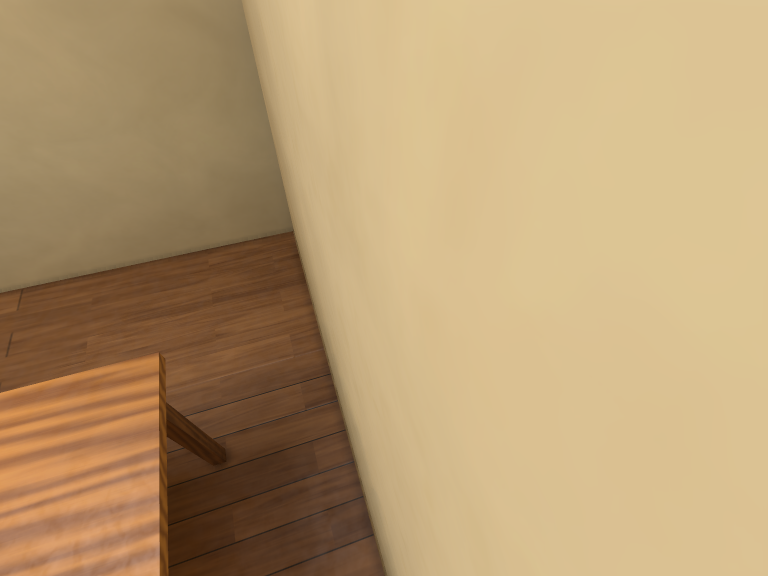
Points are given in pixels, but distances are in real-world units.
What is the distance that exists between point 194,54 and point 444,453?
67.23 inches

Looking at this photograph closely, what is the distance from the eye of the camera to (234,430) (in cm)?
161.4

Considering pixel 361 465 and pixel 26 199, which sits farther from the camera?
pixel 26 199

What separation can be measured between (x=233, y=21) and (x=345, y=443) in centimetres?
163.7

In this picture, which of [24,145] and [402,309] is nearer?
[402,309]

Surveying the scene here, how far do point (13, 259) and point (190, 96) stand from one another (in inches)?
47.53

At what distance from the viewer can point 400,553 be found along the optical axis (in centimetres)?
54.8

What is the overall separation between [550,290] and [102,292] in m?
2.406

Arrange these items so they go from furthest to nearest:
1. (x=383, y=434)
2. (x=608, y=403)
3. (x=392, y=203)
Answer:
(x=383, y=434) → (x=392, y=203) → (x=608, y=403)

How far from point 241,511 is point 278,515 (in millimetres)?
139

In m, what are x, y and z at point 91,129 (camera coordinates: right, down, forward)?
(-1.130, -0.612, 1.508)

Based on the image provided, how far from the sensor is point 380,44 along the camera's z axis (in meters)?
0.128

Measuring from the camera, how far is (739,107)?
0.123ft

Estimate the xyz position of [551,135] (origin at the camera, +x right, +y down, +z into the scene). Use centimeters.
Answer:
(2.7, -2.5, 6.3)

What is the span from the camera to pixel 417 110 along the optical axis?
112 mm

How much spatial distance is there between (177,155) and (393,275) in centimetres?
184.7

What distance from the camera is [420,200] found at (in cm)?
12.8

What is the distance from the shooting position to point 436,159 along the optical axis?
108 mm

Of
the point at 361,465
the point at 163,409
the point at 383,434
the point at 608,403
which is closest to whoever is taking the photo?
the point at 608,403

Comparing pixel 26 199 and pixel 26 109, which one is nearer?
pixel 26 109

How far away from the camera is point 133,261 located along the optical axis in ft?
6.805

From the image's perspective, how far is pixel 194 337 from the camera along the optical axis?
72.98 inches

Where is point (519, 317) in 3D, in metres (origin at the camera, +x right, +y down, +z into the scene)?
(0.030, 0.007, 0.086)
